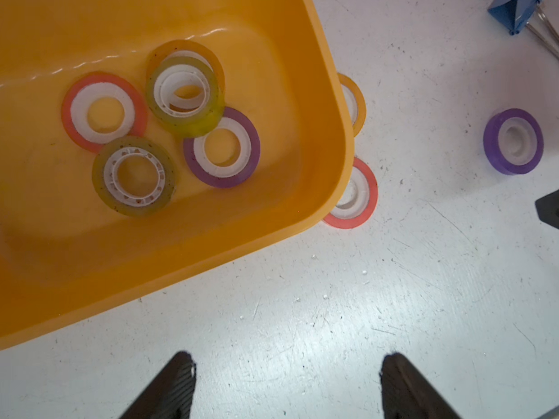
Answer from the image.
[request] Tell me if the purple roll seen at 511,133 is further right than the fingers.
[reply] yep
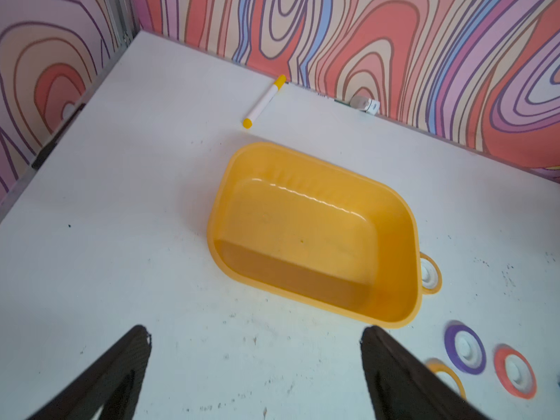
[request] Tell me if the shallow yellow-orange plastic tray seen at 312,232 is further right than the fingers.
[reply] yep
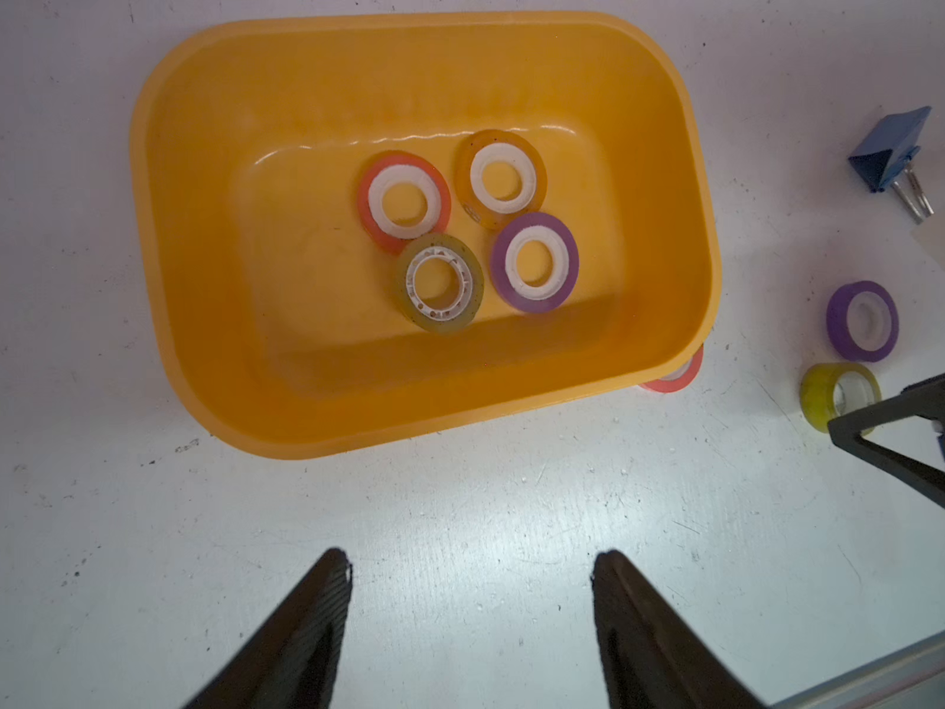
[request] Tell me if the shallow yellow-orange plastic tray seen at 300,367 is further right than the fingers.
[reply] nope
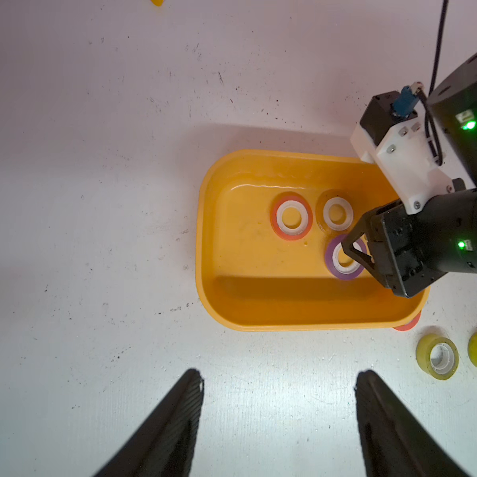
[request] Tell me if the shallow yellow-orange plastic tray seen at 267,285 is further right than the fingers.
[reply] nope
